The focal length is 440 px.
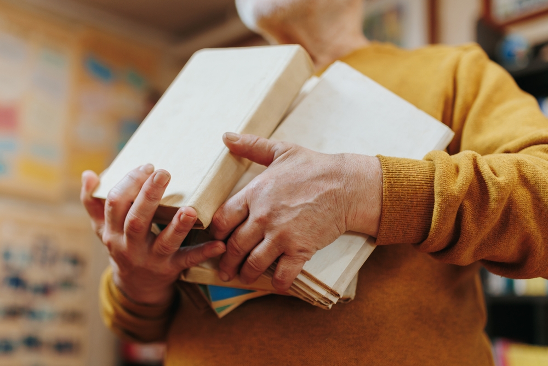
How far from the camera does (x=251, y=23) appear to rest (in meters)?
1.03

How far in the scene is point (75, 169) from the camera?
254cm

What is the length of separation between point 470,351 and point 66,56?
2.64m

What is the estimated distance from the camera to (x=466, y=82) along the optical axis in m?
0.77

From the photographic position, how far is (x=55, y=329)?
2.33 m

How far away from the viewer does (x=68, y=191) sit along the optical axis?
2.53 metres

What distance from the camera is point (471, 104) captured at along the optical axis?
0.75 m

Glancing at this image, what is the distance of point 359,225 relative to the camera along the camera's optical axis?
0.55 metres

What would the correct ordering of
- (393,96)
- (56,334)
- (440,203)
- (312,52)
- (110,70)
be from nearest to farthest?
1. (440,203)
2. (393,96)
3. (312,52)
4. (56,334)
5. (110,70)

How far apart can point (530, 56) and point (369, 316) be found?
64.0 inches

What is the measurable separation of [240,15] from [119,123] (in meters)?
1.95

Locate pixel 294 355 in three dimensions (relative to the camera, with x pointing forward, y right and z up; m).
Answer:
(0.64, 0.03, -0.25)

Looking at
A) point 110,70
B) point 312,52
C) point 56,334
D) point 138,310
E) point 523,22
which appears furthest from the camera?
point 110,70

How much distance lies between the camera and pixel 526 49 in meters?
1.72

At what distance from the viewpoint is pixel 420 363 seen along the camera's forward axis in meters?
0.65

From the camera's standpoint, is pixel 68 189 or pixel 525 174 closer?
pixel 525 174

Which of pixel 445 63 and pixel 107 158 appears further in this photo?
pixel 107 158

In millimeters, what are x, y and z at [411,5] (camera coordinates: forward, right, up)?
(2154, 668, 860)

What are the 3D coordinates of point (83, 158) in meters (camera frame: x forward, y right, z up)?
(2.59, -1.11, 0.14)

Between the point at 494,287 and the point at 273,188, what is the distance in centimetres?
135

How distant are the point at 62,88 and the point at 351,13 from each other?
6.82 ft

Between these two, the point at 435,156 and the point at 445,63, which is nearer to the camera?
the point at 435,156

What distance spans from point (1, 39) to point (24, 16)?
0.22 metres
